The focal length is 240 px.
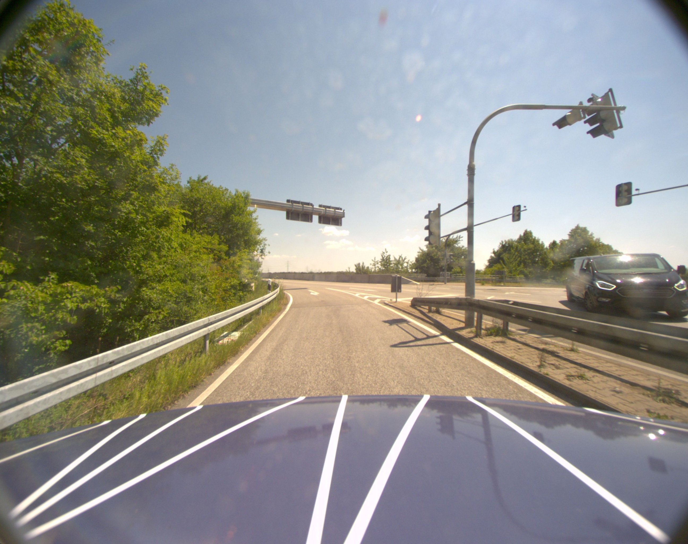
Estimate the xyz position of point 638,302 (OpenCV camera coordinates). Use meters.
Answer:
(8.87, 0.84, 7.31)

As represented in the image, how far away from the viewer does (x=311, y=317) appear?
9.11m

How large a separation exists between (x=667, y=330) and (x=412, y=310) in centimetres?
649

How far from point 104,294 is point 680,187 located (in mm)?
23239

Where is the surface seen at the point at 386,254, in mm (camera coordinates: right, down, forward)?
(6032, -2984, 35522)

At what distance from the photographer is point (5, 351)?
90.8 inches

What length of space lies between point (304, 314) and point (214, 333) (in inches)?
201

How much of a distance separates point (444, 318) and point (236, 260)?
370 inches

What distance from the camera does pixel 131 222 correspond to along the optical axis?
13.6ft

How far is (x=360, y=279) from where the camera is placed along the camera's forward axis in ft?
109

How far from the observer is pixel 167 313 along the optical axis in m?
5.61

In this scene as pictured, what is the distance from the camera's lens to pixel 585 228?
1273 inches

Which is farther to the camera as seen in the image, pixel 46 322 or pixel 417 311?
pixel 417 311

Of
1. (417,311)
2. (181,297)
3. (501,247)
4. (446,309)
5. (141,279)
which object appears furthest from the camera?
(501,247)

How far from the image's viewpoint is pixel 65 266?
3.73 m

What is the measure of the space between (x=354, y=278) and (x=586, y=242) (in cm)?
3022

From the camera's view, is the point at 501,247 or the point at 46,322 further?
the point at 501,247

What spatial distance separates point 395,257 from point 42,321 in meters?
36.3

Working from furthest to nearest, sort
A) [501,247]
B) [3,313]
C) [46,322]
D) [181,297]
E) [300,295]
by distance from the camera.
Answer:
[501,247] → [300,295] → [181,297] → [46,322] → [3,313]

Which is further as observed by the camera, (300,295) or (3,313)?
(300,295)

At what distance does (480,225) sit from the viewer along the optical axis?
75.6 ft

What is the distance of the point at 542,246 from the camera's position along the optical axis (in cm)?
3576

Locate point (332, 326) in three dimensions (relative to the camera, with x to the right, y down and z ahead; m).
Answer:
(-0.41, 1.60, 7.57)
